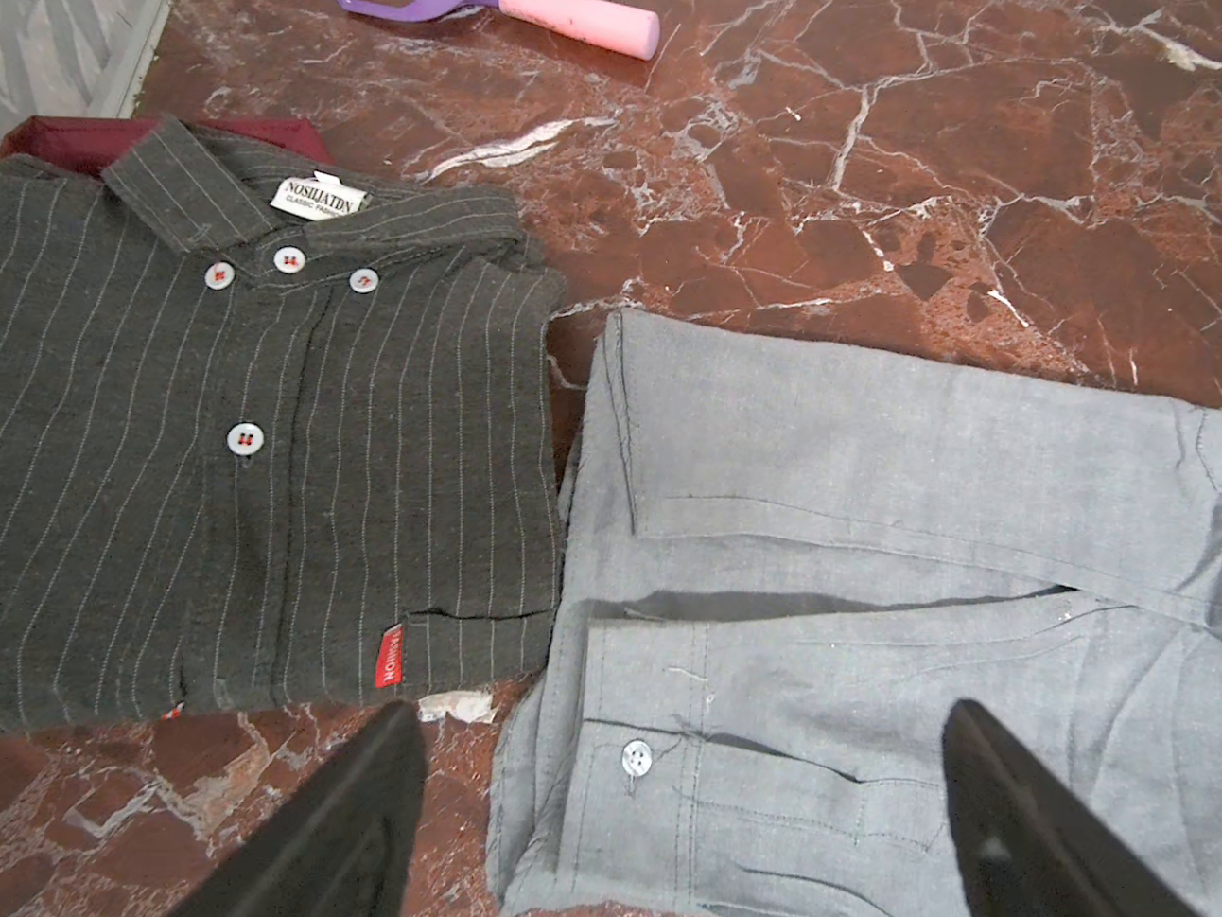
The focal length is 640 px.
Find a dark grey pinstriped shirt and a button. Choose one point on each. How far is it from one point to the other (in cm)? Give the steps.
Dark grey pinstriped shirt: at (154, 449), depth ≈ 23.9 cm
Button: at (635, 759), depth ≈ 25.3 cm
Gap across the image ≈ 21.4 cm
Depth gap = 25.3 - 23.9 = 1.4 cm
Total distance = sqrt(gap across the image^2 + depth gap^2) = sqrt(21.4^2 + 1.4^2) = 21.4 cm
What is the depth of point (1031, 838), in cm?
7.0
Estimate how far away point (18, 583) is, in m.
0.215
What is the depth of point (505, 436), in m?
0.256
